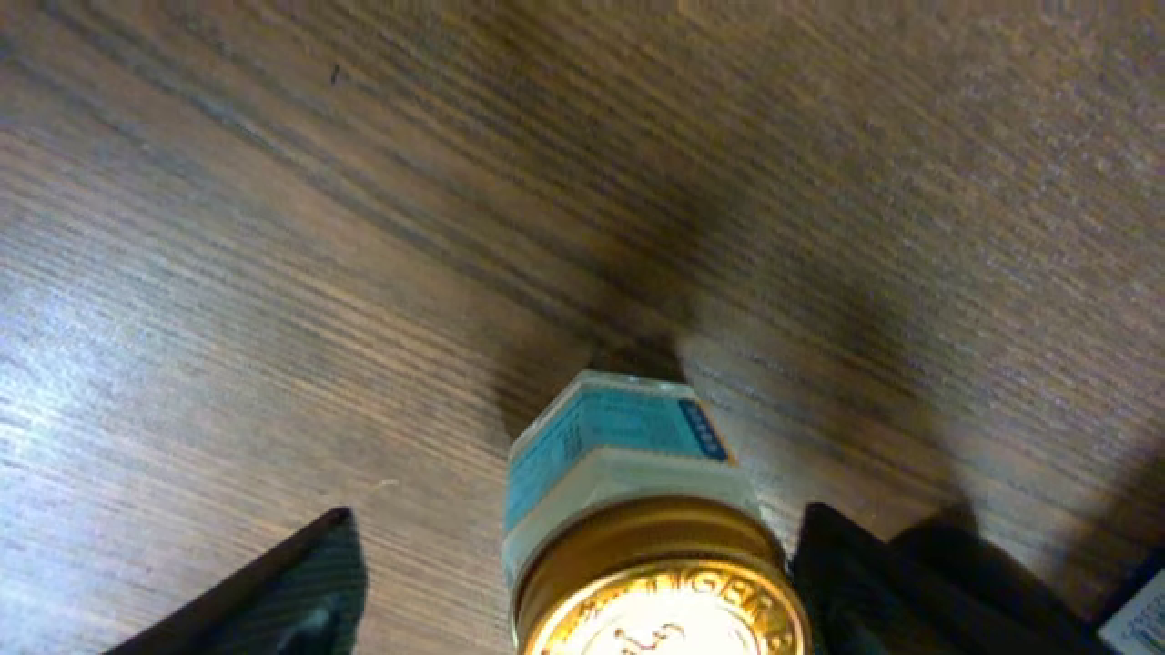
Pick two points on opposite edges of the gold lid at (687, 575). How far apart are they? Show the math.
Real span: about 3.2 cm
Endpoints: (528, 575), (783, 575)
Span in the image = 783 - 528 = 255 px
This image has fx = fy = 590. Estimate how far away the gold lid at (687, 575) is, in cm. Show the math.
Distance = focal length * real span / span in the image = 590 * 3.2 / 255 = 7.4 cm
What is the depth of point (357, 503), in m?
0.125
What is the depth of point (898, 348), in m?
0.121
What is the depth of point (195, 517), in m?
0.123
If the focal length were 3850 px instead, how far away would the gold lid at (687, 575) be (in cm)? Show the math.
Distance = focal length * real span / span in the image = 3850 * 3.2 / 255 = 48.3 cm
